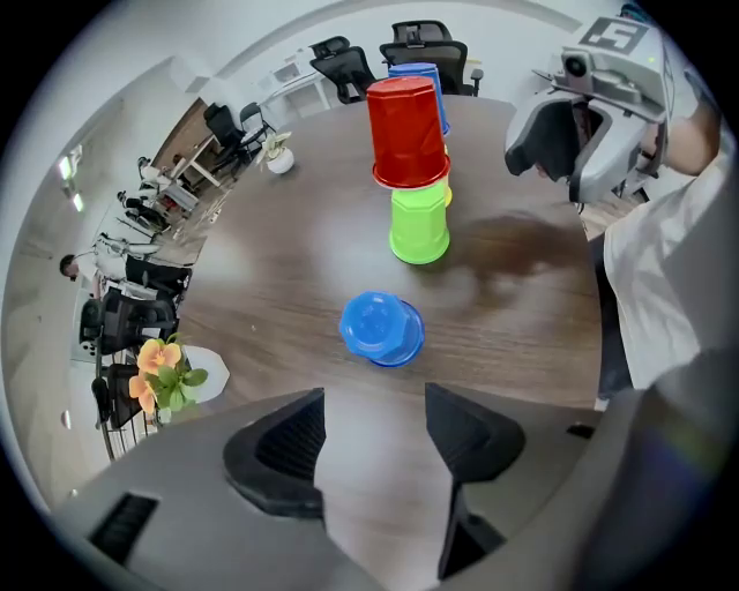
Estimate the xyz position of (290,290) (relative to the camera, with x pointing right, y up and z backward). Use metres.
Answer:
(-0.117, 0.014, -0.234)

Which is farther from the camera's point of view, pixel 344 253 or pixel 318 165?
pixel 318 165

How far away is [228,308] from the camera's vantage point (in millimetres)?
261

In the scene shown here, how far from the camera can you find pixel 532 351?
145 millimetres

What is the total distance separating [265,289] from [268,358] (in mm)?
106

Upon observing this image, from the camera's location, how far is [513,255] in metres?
0.17

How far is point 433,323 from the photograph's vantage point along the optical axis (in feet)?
0.59

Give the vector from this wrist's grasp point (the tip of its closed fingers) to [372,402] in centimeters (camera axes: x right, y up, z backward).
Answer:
(-0.8, -5.8, -6.3)

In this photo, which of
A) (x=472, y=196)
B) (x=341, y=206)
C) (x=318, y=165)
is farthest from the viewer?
(x=318, y=165)

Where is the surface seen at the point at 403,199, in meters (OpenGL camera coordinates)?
(0.026, 0.086, -0.135)

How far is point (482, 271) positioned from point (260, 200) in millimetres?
447

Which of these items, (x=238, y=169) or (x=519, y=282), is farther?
(x=238, y=169)

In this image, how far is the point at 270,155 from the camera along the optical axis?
27.0cm

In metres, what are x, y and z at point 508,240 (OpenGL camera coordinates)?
(0.170, 0.074, -0.180)

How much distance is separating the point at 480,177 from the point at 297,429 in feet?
1.17

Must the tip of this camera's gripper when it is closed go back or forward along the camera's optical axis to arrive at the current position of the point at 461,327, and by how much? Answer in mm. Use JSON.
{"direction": "forward", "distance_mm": 62}

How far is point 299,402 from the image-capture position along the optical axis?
8.6 cm

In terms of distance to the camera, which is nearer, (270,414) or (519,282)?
(270,414)

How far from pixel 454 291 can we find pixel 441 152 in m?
0.14

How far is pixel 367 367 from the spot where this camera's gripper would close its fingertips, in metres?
0.08

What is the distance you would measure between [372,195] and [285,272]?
0.18 meters

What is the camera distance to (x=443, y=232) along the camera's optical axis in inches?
6.81

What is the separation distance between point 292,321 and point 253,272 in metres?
0.13

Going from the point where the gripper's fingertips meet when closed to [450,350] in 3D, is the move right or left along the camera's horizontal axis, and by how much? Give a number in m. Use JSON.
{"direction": "right", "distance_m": 0.073}

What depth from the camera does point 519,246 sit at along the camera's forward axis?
0.574 ft

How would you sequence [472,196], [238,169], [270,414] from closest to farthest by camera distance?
[270,414] < [472,196] < [238,169]

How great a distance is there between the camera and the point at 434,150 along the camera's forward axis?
108 millimetres
